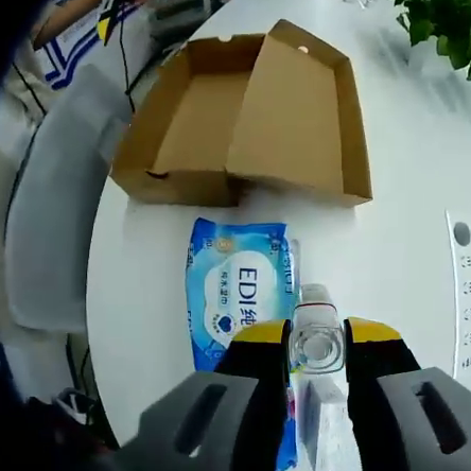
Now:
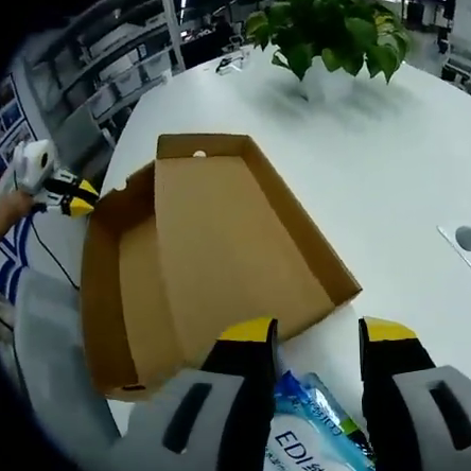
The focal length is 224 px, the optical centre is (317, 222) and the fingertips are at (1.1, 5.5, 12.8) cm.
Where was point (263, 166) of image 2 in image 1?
[350, 86]
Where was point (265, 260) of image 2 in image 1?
[317, 143]
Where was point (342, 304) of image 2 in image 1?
[351, 200]
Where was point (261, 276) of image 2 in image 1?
[309, 150]
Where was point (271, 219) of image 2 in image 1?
[333, 123]
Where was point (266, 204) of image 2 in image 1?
[335, 112]
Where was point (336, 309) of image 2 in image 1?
[341, 207]
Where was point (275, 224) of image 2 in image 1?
[334, 128]
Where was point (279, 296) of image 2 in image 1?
[310, 169]
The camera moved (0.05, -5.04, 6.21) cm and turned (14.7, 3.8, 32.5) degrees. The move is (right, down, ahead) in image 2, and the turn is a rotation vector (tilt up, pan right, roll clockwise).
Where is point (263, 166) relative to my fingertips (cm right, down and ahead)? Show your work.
In image 1: (350, 86)
Lens distortion: too large to triangulate
Estimated depth ≈ 30.3 cm
Right of the camera ≈ -7.6 cm
Down from the camera ≈ -7.9 cm
Offset = (right, down, depth) - fingertips = (-7.6, -7.9, 30.3) - (1.1, 5.5, 12.8) = (-8.7, -13.4, 17.5) cm
Between the fingers? no
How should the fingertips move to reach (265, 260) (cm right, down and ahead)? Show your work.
In image 1: (317, 143)
Lens distortion: too large to triangulate
Estimated depth ≈ 22.8 cm
Right of the camera ≈ -5.4 cm
Down from the camera ≈ 4.0 cm
Offset = (right, down, depth) - fingertips = (-5.4, 4.0, 22.8) - (1.1, 5.5, 12.8) = (-6.5, -1.5, 10.0) cm
Between the fingers? no
